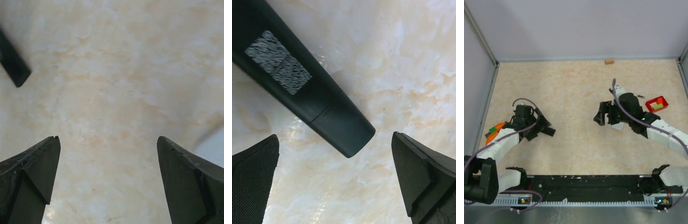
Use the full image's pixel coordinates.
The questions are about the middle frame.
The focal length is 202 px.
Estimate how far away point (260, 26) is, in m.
0.113
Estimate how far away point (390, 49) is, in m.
0.177
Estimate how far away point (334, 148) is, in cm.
19.6
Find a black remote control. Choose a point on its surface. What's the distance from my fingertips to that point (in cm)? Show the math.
Where the fingertips would meet: pixel (338, 138), depth ≈ 14.9 cm
Black remote control: pixel (291, 79), depth ≈ 13.3 cm
Forward = object depth − fingertip depth = 13.3 − 14.9 = -1.6 cm
Right of the fingertips ≈ -3.1 cm
Down from the fingertips ≈ -4.1 cm
Distance = √(forward² + right² + down²) = √((-1.6)² + (-3.1)² + (-4.1)²) = 5.4 cm
